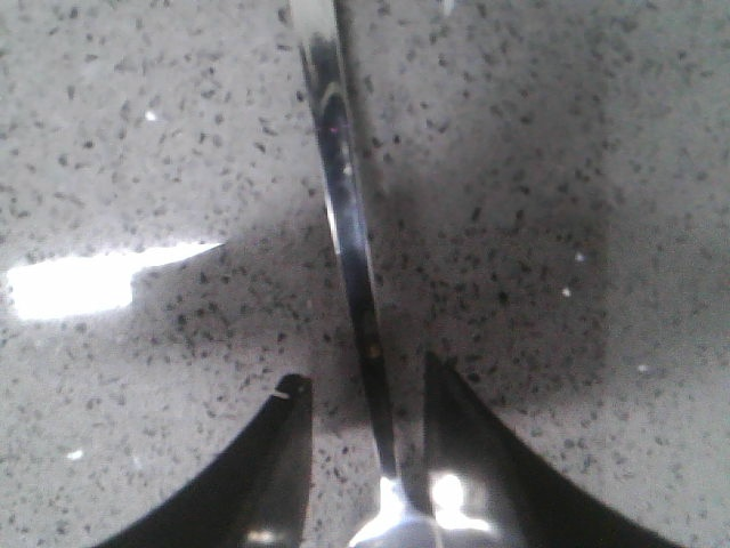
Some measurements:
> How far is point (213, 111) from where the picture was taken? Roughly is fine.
That's 11 centimeters.
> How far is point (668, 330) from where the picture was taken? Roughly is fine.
That's 13 centimeters.
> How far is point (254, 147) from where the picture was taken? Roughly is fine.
That's 12 centimeters.
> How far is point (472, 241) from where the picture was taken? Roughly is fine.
That's 12 centimeters.
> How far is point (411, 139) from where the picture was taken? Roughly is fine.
That's 12 centimeters.
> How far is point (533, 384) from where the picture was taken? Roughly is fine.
That's 13 centimeters.
